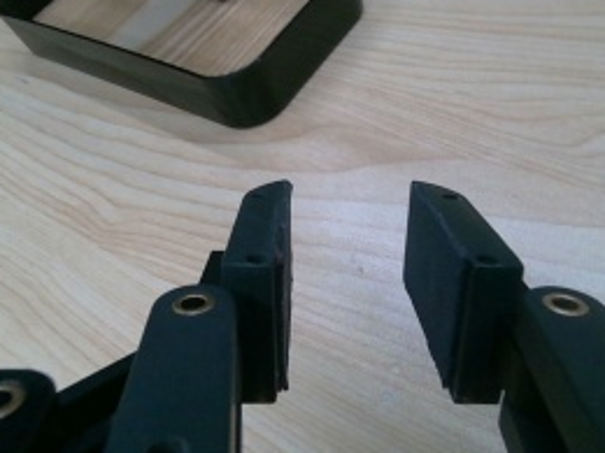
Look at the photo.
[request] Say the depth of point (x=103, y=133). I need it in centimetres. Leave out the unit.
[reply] 24.0
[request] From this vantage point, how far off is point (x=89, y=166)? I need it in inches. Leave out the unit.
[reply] 9.0
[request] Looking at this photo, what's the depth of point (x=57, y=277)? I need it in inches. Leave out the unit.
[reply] 7.8
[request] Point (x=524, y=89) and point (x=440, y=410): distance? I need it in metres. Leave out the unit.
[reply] 0.122
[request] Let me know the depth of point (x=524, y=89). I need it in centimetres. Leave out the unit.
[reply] 18.7
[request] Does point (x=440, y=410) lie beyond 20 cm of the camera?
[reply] No
